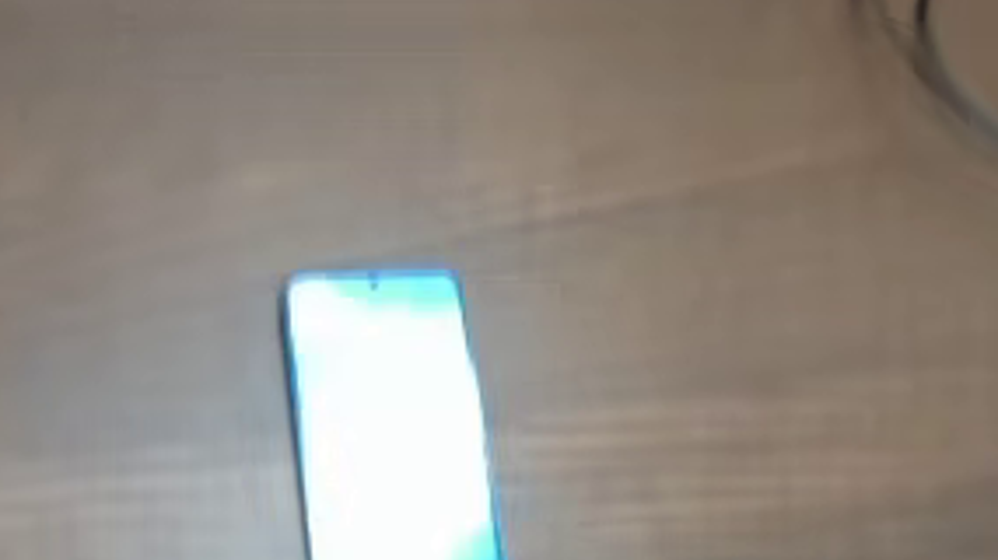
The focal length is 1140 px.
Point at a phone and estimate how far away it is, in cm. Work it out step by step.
Pixel: (390, 435)
Endpoints: (304, 487), (488, 466)
Span in pixels = √((488 − 304)² + (487 − 466)²) = 185 px
True span ≈ 7.6 cm
Distance = focal length × true span / span in pixels = 1140 × 7.6 / 185 = 46.8 cm
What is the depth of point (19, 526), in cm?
41.1
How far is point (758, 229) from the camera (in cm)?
54.4
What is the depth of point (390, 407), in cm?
46.2
